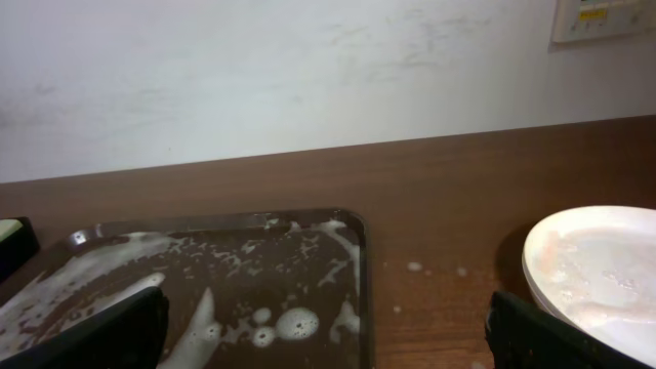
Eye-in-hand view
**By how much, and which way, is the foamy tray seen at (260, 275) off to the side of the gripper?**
69 millimetres to the left

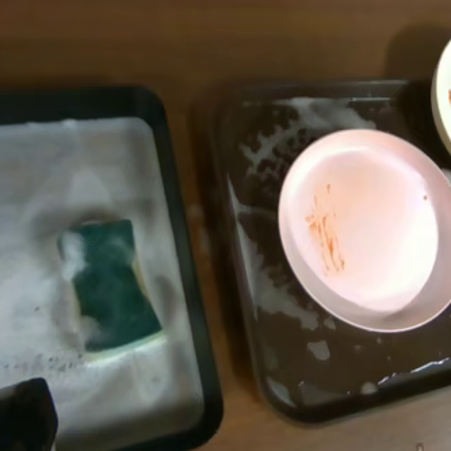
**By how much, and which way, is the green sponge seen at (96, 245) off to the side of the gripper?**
123 millimetres to the left

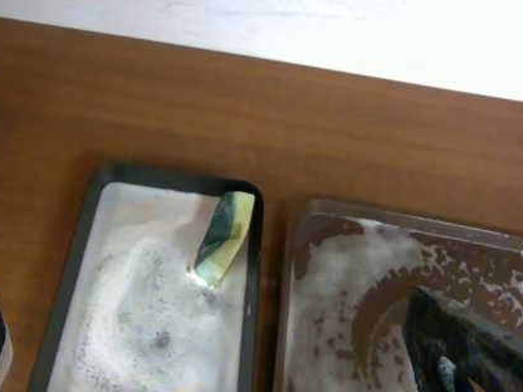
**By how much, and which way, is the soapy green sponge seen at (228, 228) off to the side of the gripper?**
22 millimetres to the right

